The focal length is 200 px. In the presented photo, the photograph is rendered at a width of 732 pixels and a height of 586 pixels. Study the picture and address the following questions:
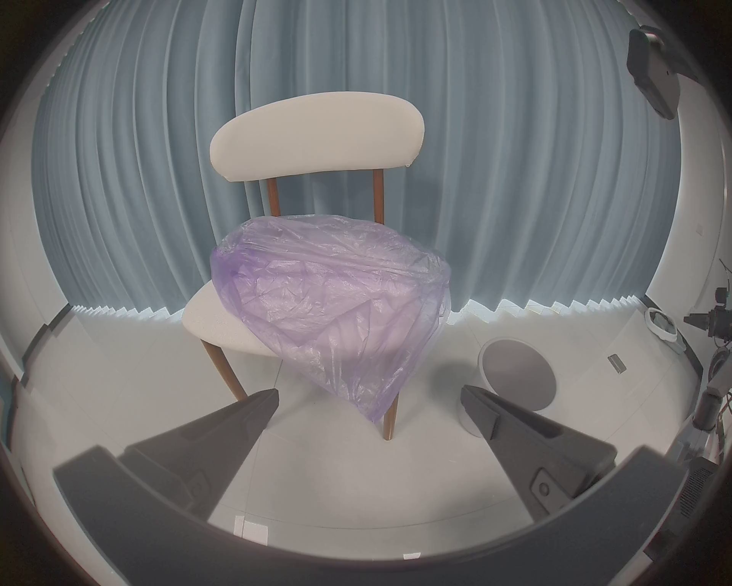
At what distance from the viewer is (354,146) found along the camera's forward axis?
1.201 ft

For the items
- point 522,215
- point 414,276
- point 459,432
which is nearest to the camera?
point 414,276

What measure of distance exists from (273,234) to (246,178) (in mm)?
227

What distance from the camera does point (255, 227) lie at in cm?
31.8

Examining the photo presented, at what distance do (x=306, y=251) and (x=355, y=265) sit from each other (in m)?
0.084

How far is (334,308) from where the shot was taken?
23.6 cm

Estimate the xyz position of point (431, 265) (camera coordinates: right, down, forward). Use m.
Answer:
(0.105, -0.045, 0.304)

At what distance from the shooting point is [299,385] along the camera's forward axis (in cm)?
62.2

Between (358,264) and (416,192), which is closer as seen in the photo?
(358,264)

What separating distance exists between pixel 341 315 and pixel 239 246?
0.231m

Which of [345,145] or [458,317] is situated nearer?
[345,145]

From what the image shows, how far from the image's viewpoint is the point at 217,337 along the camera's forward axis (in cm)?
23.5

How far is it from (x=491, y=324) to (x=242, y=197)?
1180 millimetres

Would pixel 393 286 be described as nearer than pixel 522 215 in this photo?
Yes

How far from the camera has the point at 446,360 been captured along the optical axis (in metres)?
0.701

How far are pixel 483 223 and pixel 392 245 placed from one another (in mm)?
499

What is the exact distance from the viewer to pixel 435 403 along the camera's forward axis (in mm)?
566

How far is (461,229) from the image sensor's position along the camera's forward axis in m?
0.693

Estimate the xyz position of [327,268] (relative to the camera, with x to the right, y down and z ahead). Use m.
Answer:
(-0.056, -0.037, 0.287)

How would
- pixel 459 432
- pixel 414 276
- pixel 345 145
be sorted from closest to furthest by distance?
pixel 414 276
pixel 345 145
pixel 459 432

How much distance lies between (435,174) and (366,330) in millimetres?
575

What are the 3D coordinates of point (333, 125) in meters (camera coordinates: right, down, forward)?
(-0.066, -0.352, 0.335)

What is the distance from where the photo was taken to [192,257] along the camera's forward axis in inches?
26.50
